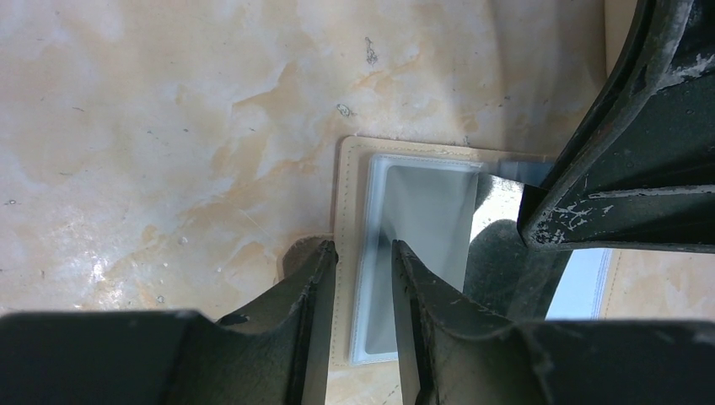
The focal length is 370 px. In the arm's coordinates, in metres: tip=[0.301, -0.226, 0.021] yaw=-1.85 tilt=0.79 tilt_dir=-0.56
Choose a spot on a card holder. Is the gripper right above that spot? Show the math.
Card holder: at (347, 194)
Spot straight below the gripper: (358, 245)
Offset right in the image: about -0.005 m
Offset up in the image: about 0.021 m
Image right, in the arm's axes = (cos(yaw), sin(yaw)) = (cos(-1.85), sin(-1.85)) = (-0.276, -0.961)
Image up, in the arm's axes = (-sin(yaw), cos(yaw)) = (0.961, -0.276)
Move = offset right * image right + offset up * image up = -0.005 * (-0.276, -0.961) + 0.021 * (0.961, -0.276) = (0.022, -0.001) m
Target = tip + move = (0.301, -0.226) + (0.022, -0.001) = (0.323, -0.227) m
Length of the move = sqrt(0.022^2 + (-0.001)^2) = 0.022 m
Lined up (within 0.02 m)? 0.022 >= 0.02, so no
